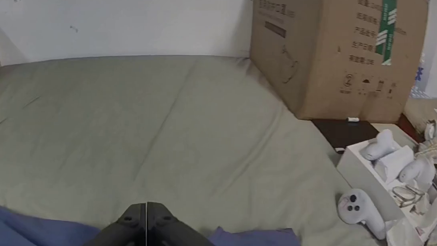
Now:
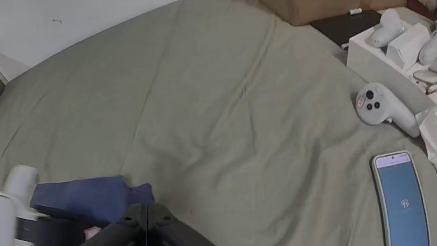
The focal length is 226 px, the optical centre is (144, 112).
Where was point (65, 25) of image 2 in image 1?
[79, 35]
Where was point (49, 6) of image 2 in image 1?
[72, 12]
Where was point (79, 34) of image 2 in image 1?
[90, 50]
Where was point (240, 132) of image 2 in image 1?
[238, 203]
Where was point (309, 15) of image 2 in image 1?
[313, 113]
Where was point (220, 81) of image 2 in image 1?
[226, 149]
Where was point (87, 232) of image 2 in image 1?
out of view
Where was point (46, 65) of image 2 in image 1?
[46, 67]
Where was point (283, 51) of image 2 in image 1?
[285, 139]
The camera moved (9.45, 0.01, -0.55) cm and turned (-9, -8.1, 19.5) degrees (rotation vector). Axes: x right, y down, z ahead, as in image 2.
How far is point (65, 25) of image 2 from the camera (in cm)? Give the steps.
Same point in image 1: (79, 35)
Lens distortion: too large to triangulate
Depth ≈ 114.2 cm
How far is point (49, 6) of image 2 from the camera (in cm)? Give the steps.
Same point in image 1: (72, 12)
Lens distortion: too large to triangulate
Depth ≈ 107.0 cm
